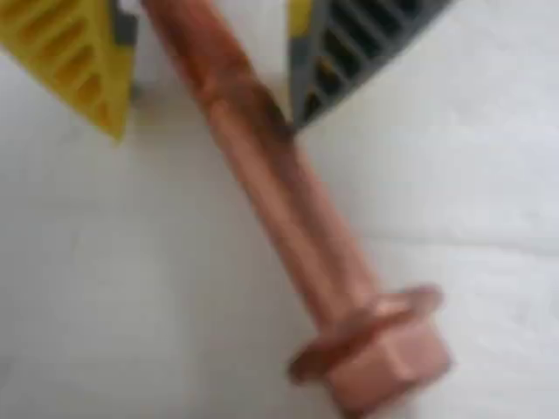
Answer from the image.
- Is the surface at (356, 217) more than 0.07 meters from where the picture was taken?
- yes
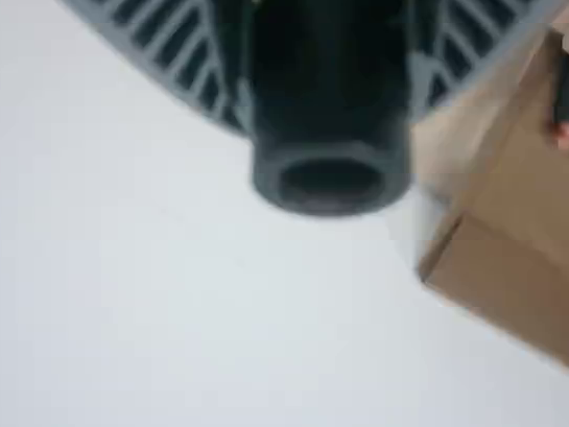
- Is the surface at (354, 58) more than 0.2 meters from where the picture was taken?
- no
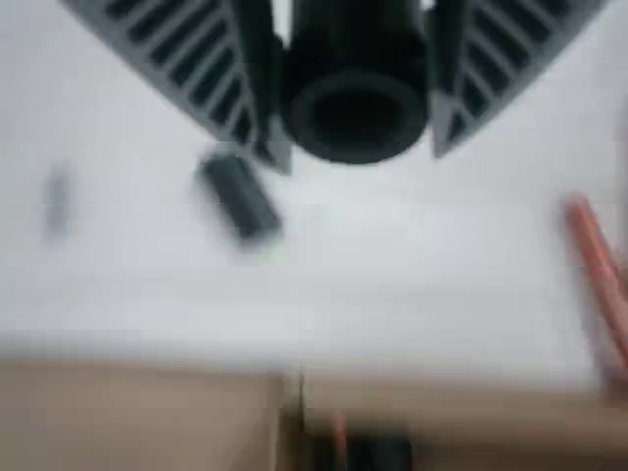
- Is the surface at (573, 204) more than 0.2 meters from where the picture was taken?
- yes
